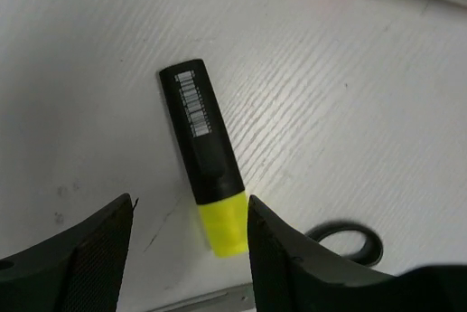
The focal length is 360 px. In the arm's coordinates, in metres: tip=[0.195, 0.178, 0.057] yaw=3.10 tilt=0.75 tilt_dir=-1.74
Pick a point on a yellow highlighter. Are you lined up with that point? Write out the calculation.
Yellow highlighter: pixel (209, 158)
Going straight down, the gripper lands at: (180, 180)
Gap right in the picture ~ 0.013 m
Gap up in the picture ~ 0.014 m
Picture right, in the arm's axes = (cos(yaw), sin(yaw)) = (cos(3.10), sin(3.10)) = (-0.999, 0.042)
Picture up, in the arm's axes = (-sin(yaw), cos(yaw)) = (-0.042, -0.999)
Move = gap right * picture right + gap up * picture up = 0.013 * (-0.999, 0.042) + 0.014 * (-0.042, -0.999) = (-0.014, -0.013) m
Target = tip + move = (0.195, 0.178) + (-0.014, -0.013) = (0.181, 0.165) m
Distance to move = sqrt((-0.014)**2 + (-0.013)**2) = 0.019 m
Lined up (within 0.02 m)? 0.019 < 0.02, so yes
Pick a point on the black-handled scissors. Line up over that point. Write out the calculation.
Black-handled scissors: pixel (237, 298)
Going straight down, the gripper lands at: (180, 180)
Gap right in the picture ~ 0.034 m
Gap up in the picture ~ -0.072 m
Picture right, in the arm's axes = (cos(yaw), sin(yaw)) = (cos(3.10), sin(3.10)) = (-0.999, 0.042)
Picture up, in the arm's axes = (-sin(yaw), cos(yaw)) = (-0.042, -0.999)
Move = gap right * picture right + gap up * picture up = 0.034 * (-0.999, 0.042) + (-0.072) * (-0.042, -0.999) = (-0.031, 0.073) m
Target = tip + move = (0.195, 0.178) + (-0.031, 0.073) = (0.164, 0.251) m
Distance to move = sqrt((-0.031)**2 + 0.073**2) = 0.079 m
Lined up to begin with (within 0.02 m)? 0.079 >= 0.02, so no
